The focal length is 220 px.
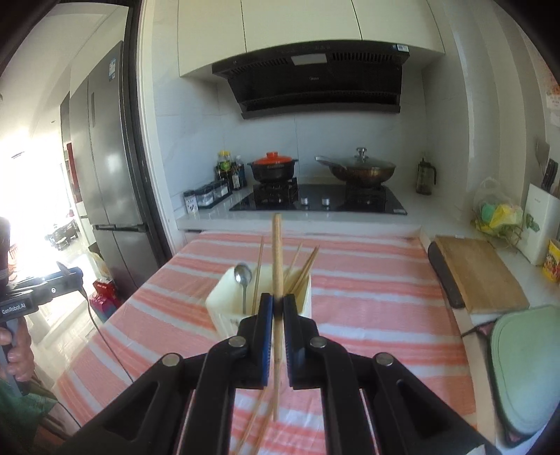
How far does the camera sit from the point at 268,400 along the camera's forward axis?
28.1 centimetres

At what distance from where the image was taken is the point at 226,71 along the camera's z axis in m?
0.759

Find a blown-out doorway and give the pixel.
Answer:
[21,245]

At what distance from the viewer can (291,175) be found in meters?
1.021

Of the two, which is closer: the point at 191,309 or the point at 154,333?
the point at 154,333

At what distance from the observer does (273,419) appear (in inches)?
9.76

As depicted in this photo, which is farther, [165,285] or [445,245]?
[165,285]

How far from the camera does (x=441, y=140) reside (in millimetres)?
723

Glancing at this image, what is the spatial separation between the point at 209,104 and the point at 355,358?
1.406 meters

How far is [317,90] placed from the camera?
87.6 cm

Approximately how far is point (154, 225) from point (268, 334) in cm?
101.8

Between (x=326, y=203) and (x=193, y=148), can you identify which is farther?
(x=193, y=148)

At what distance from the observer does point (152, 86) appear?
63.6cm

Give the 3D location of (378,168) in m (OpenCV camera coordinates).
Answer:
(0.418, -0.298, 0.769)

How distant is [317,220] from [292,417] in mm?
628

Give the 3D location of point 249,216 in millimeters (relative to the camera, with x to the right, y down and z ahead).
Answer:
(-110, -104, 861)

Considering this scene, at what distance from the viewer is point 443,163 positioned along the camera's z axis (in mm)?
745

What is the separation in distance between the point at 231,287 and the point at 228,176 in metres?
0.986

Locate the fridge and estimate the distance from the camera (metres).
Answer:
[112, 168], 0.854 metres
